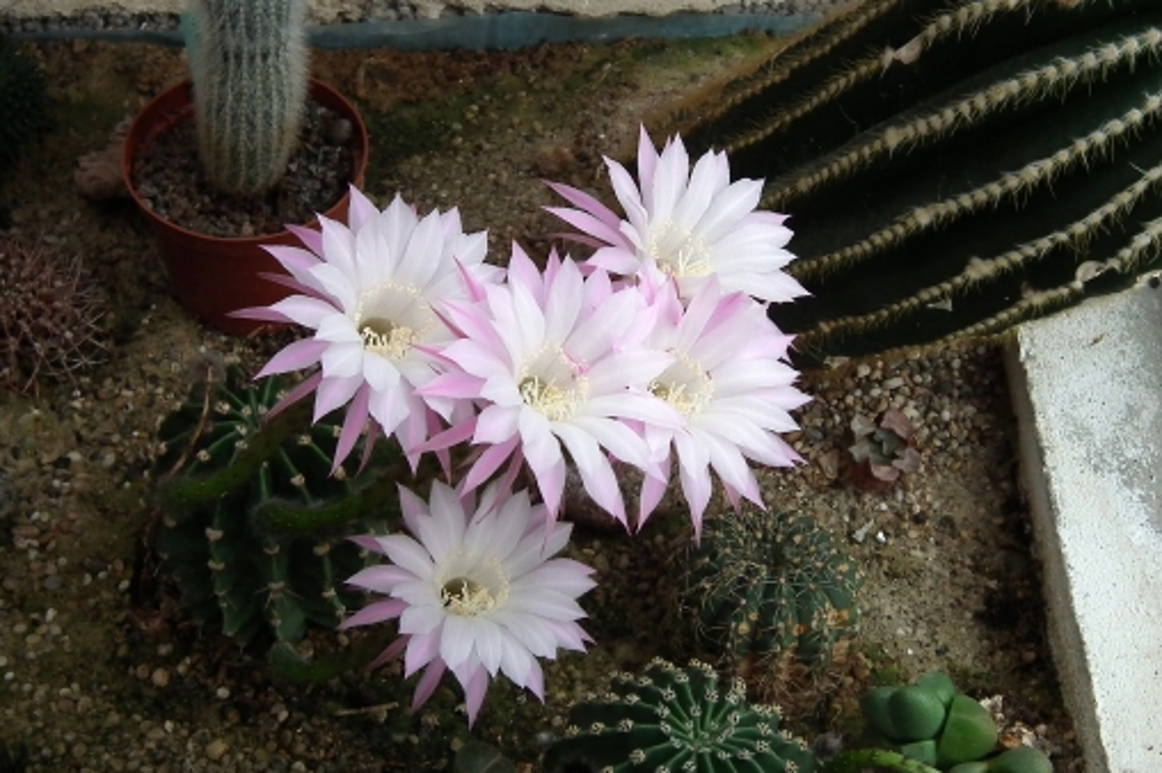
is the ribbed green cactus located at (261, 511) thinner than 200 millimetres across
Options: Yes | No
Yes
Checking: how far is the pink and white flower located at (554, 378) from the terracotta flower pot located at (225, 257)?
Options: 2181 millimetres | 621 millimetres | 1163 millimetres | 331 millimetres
331 millimetres
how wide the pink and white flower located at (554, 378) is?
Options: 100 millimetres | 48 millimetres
100 millimetres
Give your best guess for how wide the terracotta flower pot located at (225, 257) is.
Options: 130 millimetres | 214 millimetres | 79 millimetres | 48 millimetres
130 millimetres
